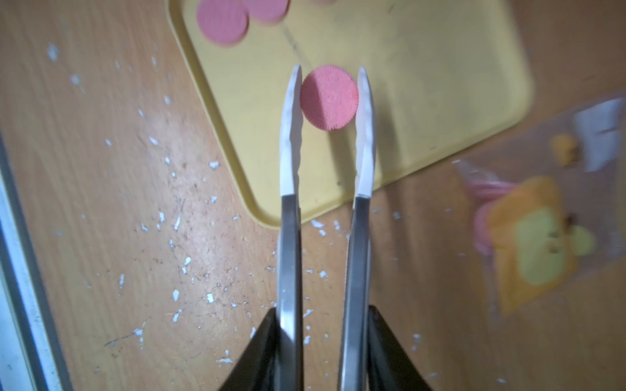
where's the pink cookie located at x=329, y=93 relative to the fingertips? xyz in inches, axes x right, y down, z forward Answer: [0.3, -4.2, 1.4]
